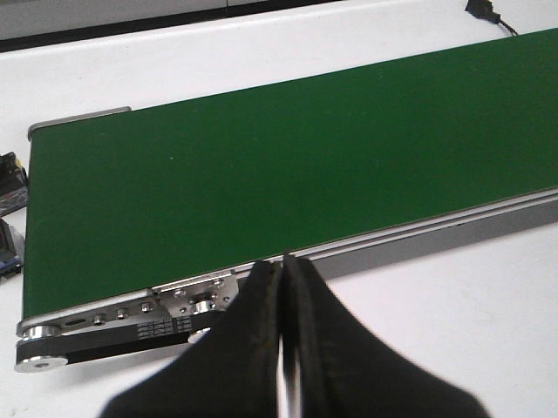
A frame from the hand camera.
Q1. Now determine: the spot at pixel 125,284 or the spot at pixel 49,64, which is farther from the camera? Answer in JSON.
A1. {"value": "spot at pixel 49,64"}

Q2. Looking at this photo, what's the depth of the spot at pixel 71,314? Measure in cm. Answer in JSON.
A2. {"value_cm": 25.7}

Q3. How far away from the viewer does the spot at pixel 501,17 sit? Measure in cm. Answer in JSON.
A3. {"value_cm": 50.8}

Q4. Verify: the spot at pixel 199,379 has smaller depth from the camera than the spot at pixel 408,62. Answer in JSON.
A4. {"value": true}

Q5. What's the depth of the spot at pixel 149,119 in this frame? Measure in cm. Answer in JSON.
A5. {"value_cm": 33.6}

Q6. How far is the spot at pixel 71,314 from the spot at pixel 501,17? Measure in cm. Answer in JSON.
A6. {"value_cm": 53.7}

